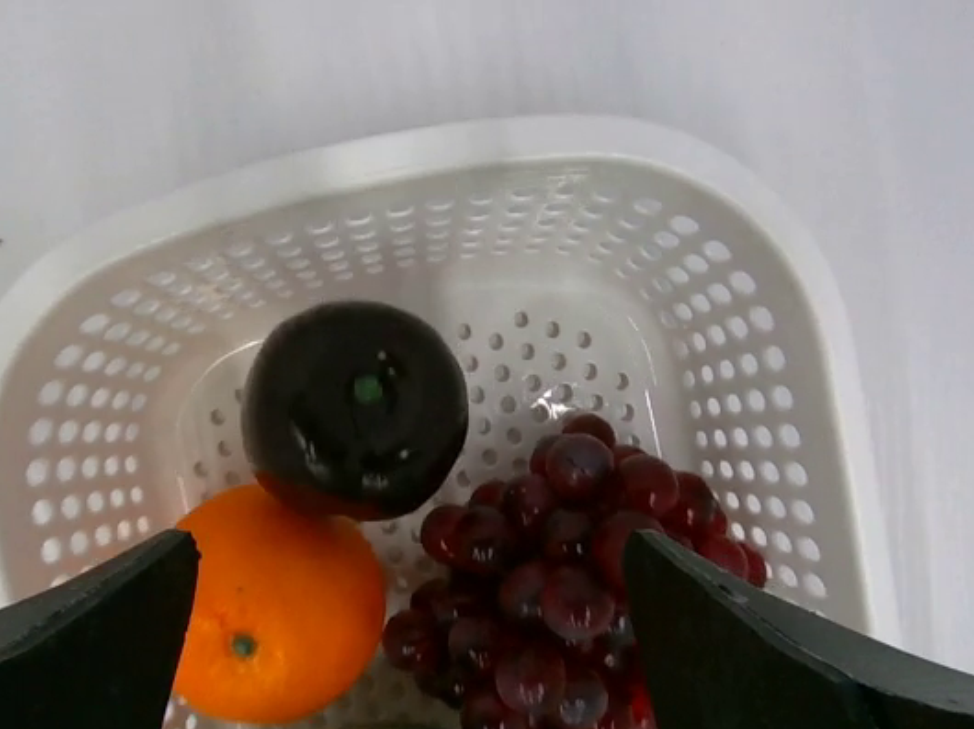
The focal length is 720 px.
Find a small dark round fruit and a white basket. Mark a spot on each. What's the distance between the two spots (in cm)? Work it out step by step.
Small dark round fruit: at (355, 393), depth ≈ 20.0 cm
White basket: at (600, 265), depth ≈ 25.2 cm
Gap in the image plane ≈ 9.4 cm
Depth gap = 25.2 - 20.0 = 5.2 cm
Total distance = √(gap in the image plane² + depth gap²) = √(9.4² + 5.2²) = 10.7 cm
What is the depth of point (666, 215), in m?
0.202
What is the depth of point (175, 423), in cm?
26.4
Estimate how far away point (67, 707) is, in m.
0.095
